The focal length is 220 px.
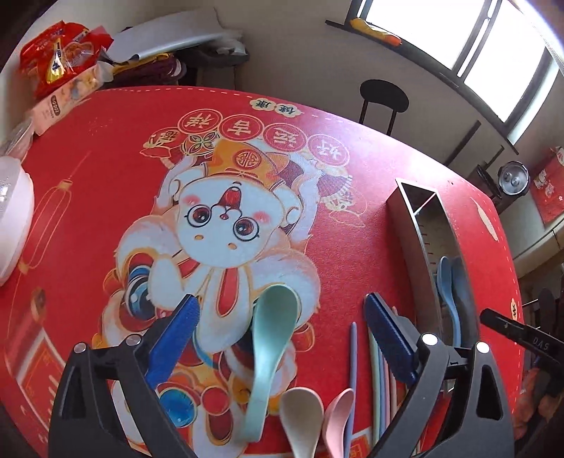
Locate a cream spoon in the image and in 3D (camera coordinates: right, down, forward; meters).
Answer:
(301,415), at (0.018, 0.149, 0.132)

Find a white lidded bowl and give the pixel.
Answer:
[10,218]

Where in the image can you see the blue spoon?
(449, 292)

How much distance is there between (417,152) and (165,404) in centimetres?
62.1

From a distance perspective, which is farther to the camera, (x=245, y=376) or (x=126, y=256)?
(x=126, y=256)

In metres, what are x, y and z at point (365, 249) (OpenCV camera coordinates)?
(0.102, 0.018, 0.244)

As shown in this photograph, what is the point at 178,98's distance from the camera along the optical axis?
0.341 m

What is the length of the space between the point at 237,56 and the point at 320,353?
970 millimetres

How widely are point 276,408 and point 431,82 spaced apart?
53.17 inches

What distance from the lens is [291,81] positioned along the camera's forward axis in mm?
914

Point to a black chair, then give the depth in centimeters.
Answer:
(382,102), 70.2 centimeters

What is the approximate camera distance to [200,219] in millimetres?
221

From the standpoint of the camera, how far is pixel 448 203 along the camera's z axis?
34.6 centimetres

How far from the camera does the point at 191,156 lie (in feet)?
0.868

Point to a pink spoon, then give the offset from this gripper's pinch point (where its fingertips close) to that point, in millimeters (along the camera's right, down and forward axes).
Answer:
(338,412), offset (49, 115, 1)

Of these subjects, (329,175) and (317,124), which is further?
(317,124)

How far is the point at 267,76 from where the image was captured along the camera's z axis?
89.6 cm

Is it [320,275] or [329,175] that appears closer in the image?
[320,275]

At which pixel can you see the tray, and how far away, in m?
(409,226), 0.241 m

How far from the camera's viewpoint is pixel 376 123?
1023 millimetres

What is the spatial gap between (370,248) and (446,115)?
4.087 ft

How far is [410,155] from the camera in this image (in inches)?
15.60

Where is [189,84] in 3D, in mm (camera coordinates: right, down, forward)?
(-387, -639, 702)
